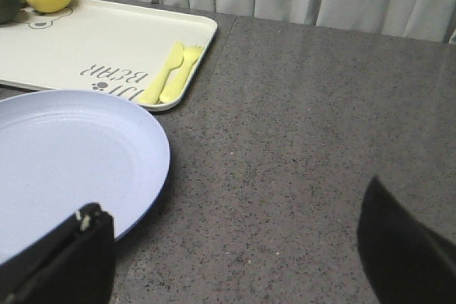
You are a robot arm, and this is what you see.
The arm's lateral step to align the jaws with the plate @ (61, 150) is 17.3cm left.
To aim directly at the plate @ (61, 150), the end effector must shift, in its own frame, down.
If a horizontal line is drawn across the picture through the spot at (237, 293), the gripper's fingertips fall above it.
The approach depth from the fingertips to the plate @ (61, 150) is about 25.9cm.
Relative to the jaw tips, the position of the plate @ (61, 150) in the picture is higher.
